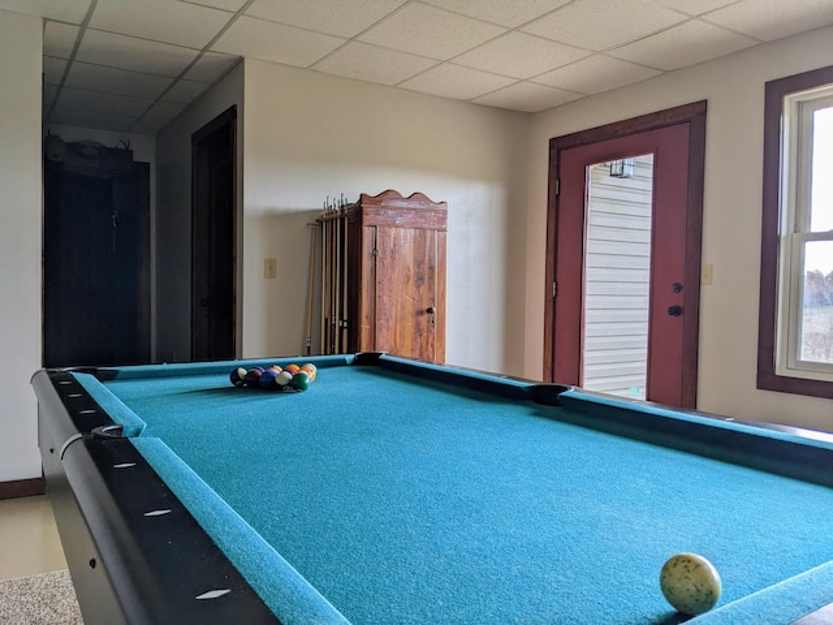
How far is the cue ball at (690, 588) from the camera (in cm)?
66.3
